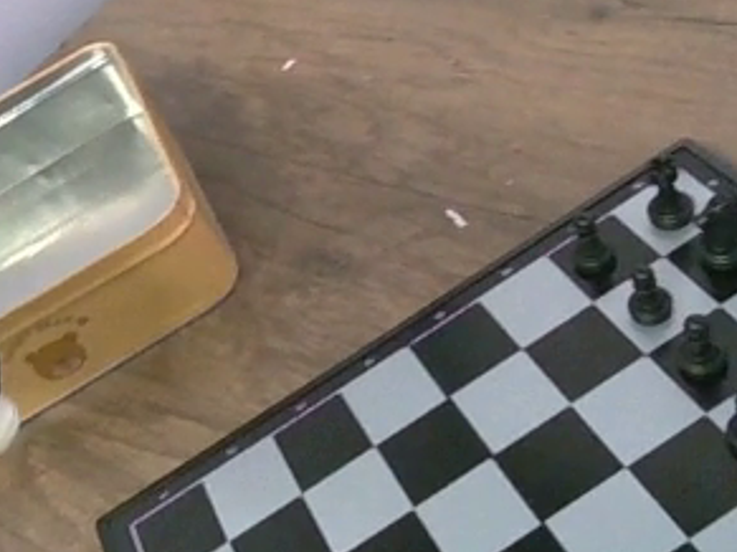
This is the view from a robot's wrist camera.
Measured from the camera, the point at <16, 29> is 74.2 centimeters away.
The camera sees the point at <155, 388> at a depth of 44.2 centimeters.
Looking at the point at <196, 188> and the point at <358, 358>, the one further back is the point at <196, 188>.
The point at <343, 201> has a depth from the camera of 48.0 centimeters.
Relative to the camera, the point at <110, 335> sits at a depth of 44.9 centimeters.
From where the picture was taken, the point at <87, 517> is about 40.7 centimeters away.
